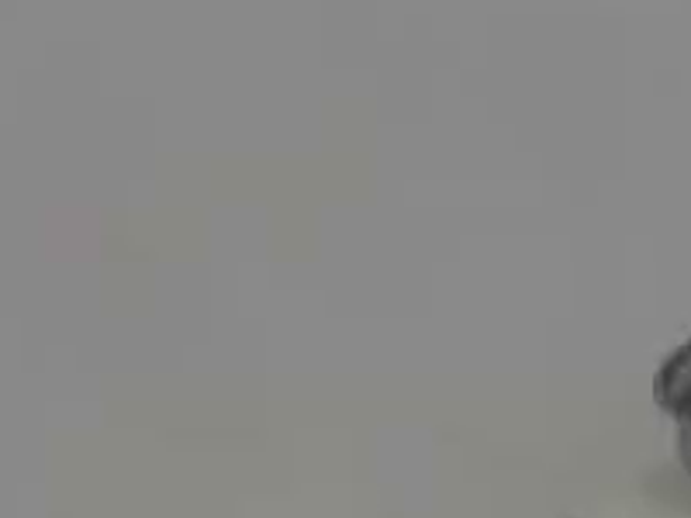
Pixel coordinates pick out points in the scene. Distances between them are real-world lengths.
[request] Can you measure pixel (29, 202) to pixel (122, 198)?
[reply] approx. 3.9 centimeters
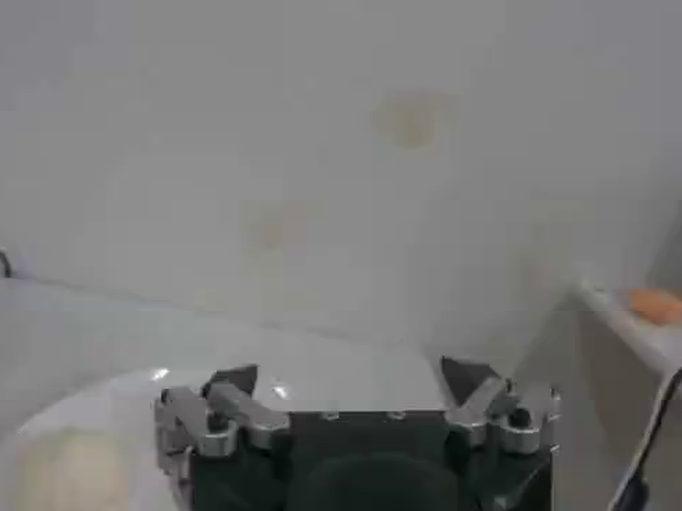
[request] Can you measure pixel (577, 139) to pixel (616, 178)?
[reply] approx. 8.0 centimeters
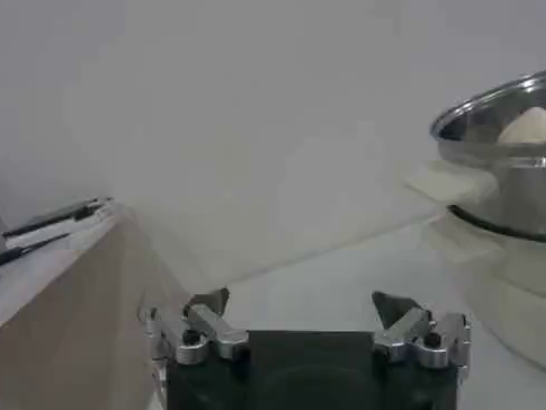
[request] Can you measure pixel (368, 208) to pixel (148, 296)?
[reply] approx. 45.8 centimeters
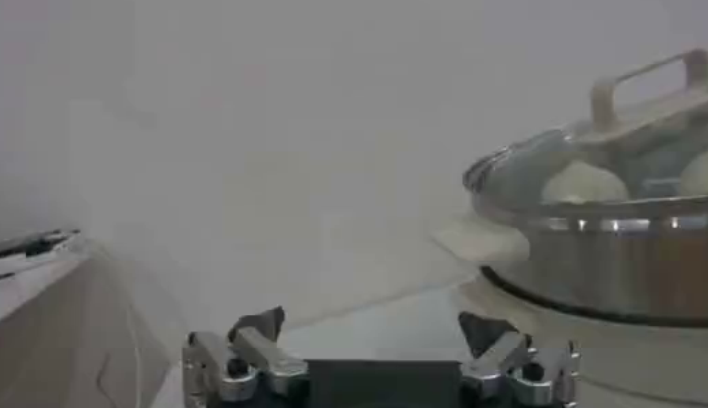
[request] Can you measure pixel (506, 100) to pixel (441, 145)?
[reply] approx. 8.5 centimeters
